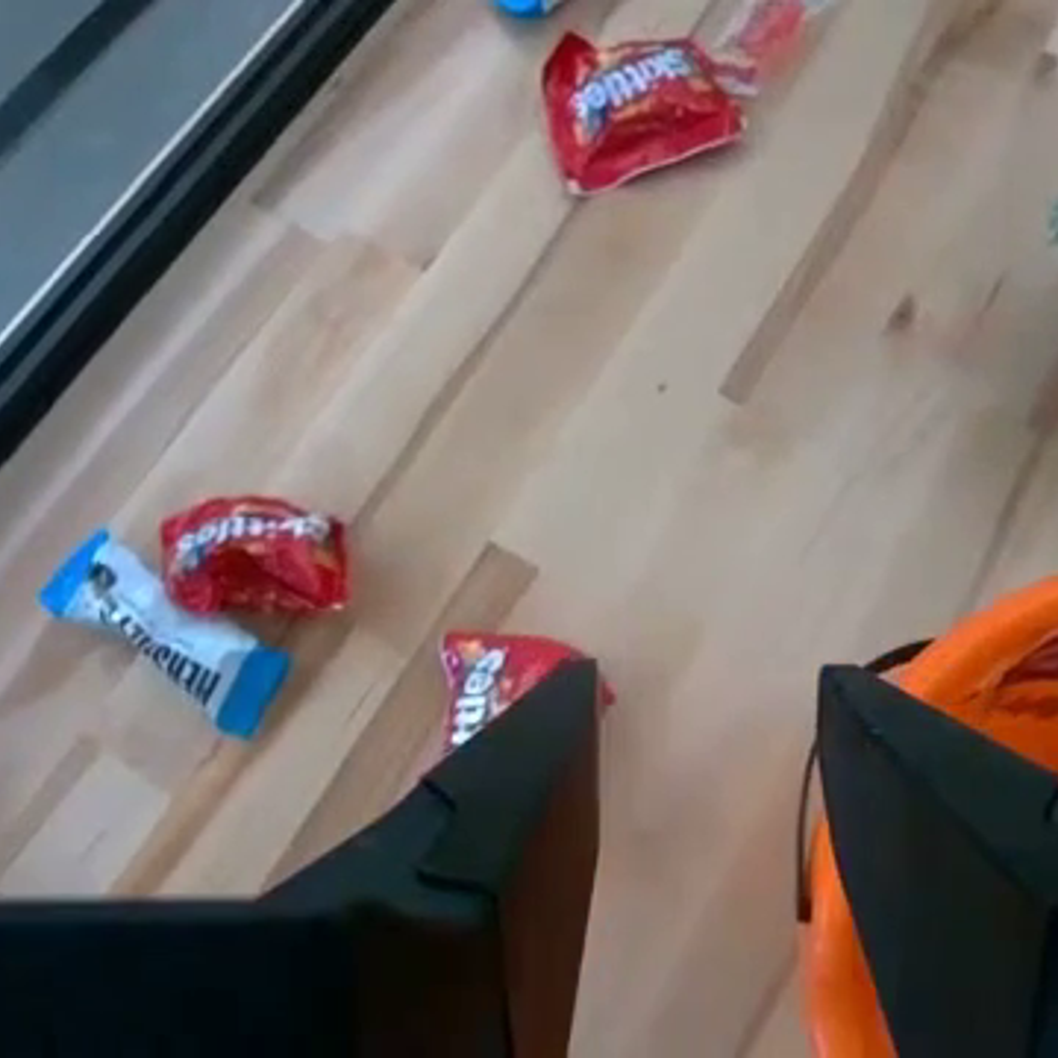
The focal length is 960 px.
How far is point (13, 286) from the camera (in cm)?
138.4
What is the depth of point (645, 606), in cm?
34.8
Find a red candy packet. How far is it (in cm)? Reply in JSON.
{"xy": [495, 662], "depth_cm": 32.3}
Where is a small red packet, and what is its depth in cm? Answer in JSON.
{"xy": [254, 556], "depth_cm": 32.7}
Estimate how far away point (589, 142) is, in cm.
40.1
